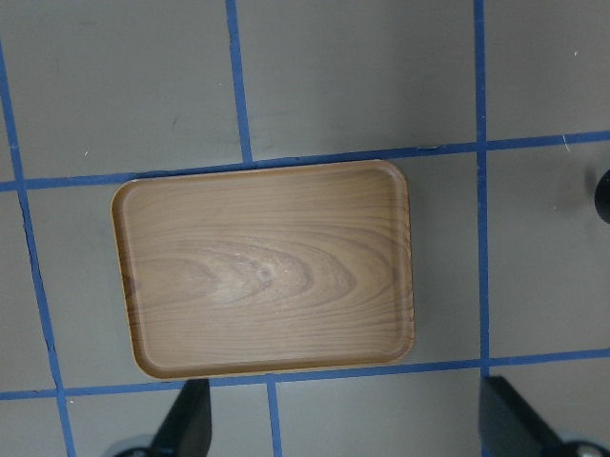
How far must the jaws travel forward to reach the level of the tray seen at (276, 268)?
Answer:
About 12.4 inches
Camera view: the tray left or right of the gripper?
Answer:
Left
